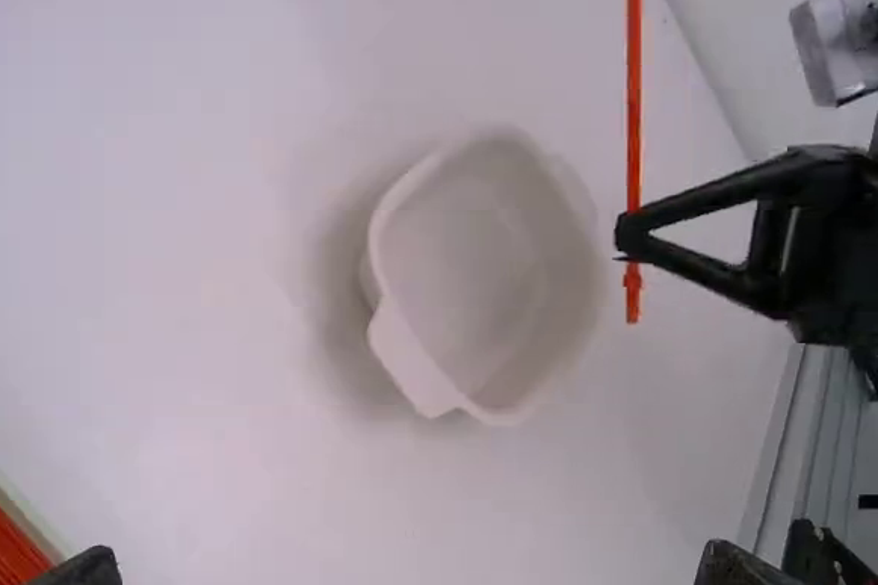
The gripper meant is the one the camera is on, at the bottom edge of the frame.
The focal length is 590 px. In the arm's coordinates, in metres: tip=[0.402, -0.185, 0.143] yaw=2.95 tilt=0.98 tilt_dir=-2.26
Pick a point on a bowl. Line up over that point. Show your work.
Bowl: pixel (478, 281)
Where the gripper would land: (153, 579)
Error right in the image ≈ 0.175 m
Error up in the image ≈ 0.182 m
Image right, in the arm's axes = (cos(yaw), sin(yaw)) = (cos(2.95), sin(2.95)) = (-0.982, 0.190)
Image up, in the arm's axes = (-sin(yaw), cos(yaw)) = (-0.190, -0.982)
Move = error right · image right + error up · image up = 0.175 · (-0.982, 0.190) + 0.182 · (-0.190, -0.982) = (-0.206, -0.145) m
Target = tip + move = (0.402, -0.185) + (-0.206, -0.145) = (0.196, -0.330) m
Length of the move = √((-0.206)² + (-0.145)²) = 0.252 m
Lined up to begin with (within 0.02 m)? 0.252 ≥ 0.02, so no
